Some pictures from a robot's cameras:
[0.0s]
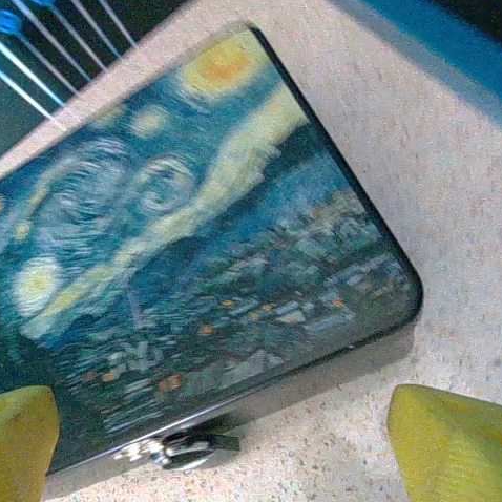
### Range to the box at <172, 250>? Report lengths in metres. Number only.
0.180

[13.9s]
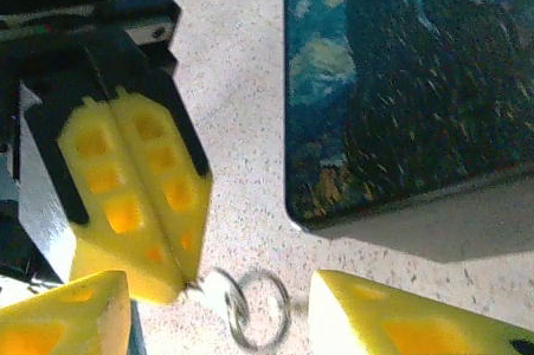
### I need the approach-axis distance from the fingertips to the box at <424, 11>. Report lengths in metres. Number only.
0.085

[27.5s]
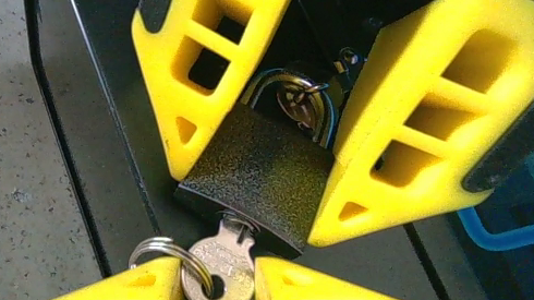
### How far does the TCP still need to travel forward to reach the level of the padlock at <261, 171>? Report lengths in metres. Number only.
0.013

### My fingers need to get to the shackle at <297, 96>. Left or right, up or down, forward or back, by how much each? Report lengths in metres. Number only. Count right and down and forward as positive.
0.021, -0.029, 0.034

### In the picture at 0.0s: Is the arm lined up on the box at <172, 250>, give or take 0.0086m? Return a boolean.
False

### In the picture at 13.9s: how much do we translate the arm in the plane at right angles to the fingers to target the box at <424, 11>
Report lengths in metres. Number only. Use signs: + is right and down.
0.068, -0.038

